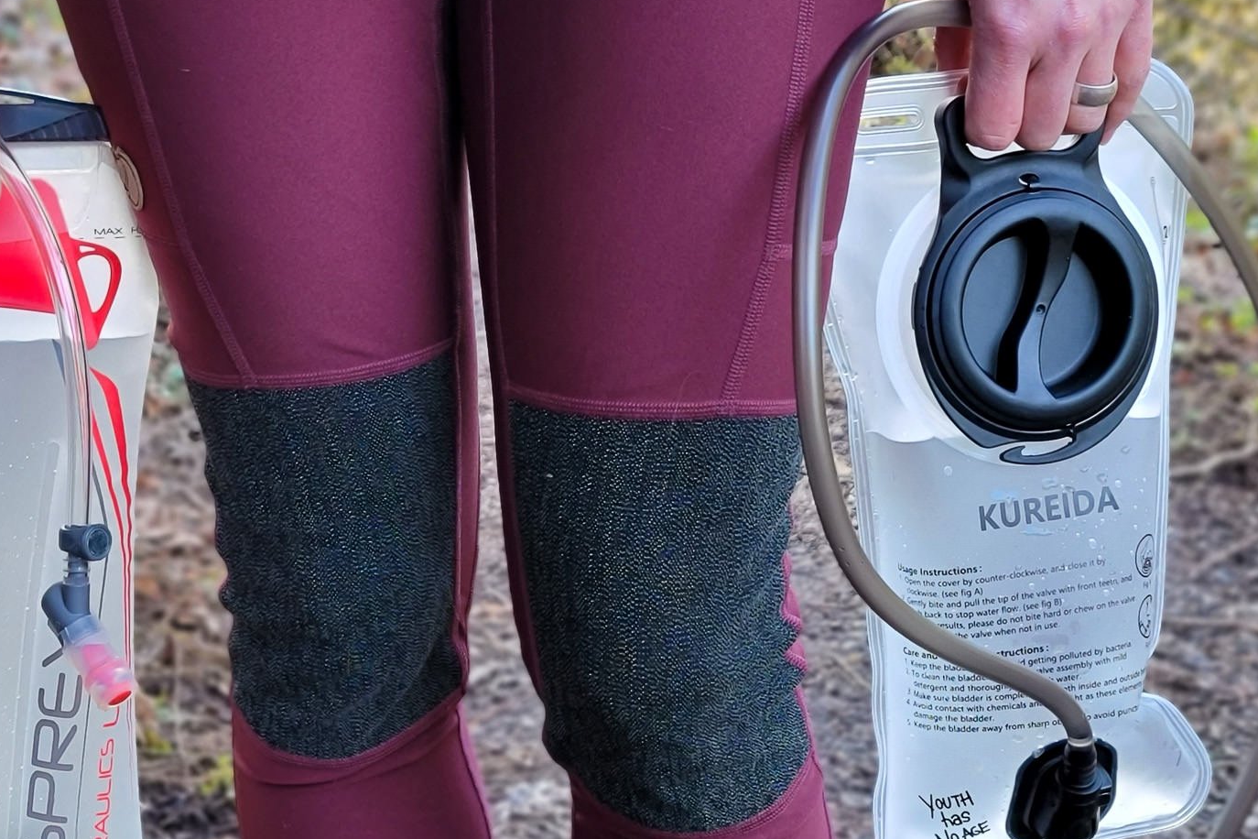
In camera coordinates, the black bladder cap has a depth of 99 cm.
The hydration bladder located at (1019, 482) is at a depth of 105 cm.
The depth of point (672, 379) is 93 cm.
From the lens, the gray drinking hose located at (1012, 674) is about 100 cm away.
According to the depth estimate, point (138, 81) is 94 cm from the camera.
